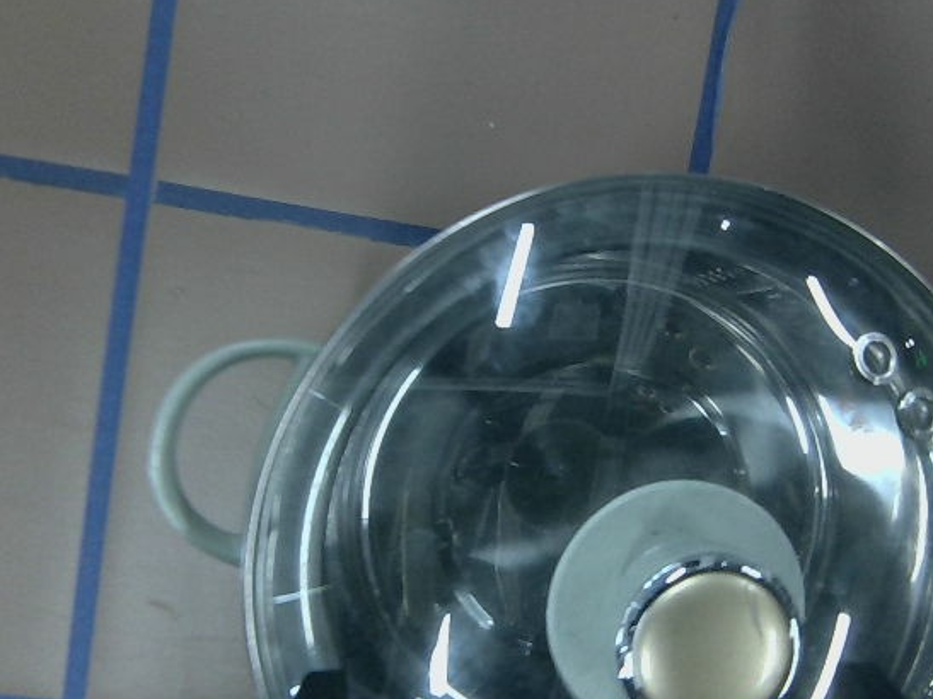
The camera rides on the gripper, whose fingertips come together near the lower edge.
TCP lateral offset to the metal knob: Right 3.1 cm.
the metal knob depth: 18.5 cm.
